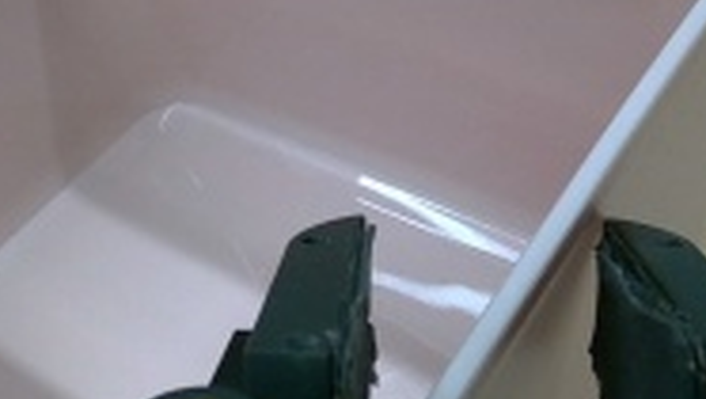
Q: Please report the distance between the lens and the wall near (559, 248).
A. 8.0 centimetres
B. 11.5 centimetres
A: A. 8.0 centimetres
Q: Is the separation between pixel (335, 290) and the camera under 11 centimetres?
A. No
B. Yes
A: B. Yes
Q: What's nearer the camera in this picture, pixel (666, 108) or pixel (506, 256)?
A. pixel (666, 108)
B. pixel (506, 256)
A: A. pixel (666, 108)
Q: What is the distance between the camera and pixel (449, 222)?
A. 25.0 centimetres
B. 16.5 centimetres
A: A. 25.0 centimetres
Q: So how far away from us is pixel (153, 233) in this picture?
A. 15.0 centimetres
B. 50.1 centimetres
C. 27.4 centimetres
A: C. 27.4 centimetres
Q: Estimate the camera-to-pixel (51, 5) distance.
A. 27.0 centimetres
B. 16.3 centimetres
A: A. 27.0 centimetres
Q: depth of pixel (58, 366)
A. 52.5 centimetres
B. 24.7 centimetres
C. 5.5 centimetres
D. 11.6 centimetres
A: B. 24.7 centimetres
